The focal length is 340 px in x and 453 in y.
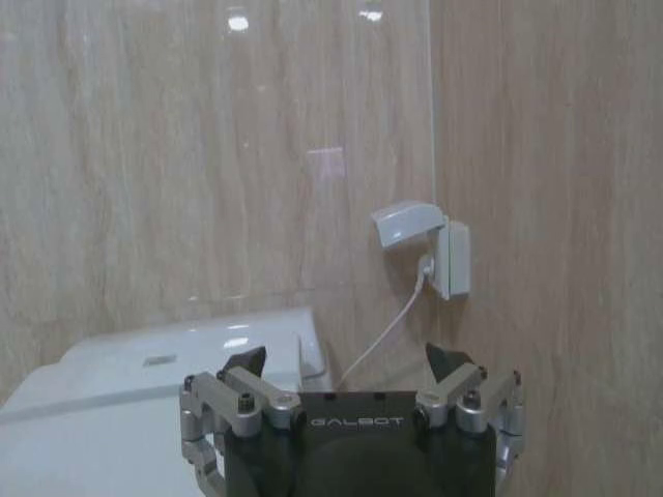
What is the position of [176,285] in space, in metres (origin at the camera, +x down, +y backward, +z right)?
(0.045, -0.634, -0.300)

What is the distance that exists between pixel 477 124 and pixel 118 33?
604 mm

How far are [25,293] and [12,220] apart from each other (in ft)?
0.338

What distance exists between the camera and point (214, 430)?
144 millimetres

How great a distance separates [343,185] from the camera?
63.3 cm

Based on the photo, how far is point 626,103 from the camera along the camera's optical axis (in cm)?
26.0

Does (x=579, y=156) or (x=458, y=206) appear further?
(x=458, y=206)

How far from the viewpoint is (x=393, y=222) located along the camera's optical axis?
525mm

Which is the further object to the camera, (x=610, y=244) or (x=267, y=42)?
(x=267, y=42)

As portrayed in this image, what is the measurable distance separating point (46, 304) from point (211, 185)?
35.6cm

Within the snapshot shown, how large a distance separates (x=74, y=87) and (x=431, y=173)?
648 millimetres

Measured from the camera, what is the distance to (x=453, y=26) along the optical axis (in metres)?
0.517

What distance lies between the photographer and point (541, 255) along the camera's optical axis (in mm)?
369

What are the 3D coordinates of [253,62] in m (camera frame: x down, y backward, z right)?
(-0.256, -0.597, -0.146)

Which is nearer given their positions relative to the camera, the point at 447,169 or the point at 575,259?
the point at 575,259

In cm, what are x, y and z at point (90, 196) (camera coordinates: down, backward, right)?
(-7.9, -60.6, -44.5)

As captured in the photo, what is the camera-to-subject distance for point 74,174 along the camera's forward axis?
0.601 metres

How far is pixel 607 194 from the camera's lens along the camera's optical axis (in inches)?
11.11

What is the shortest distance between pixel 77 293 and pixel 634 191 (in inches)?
32.06

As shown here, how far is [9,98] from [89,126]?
0.126 metres

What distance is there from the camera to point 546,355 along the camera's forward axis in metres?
0.369
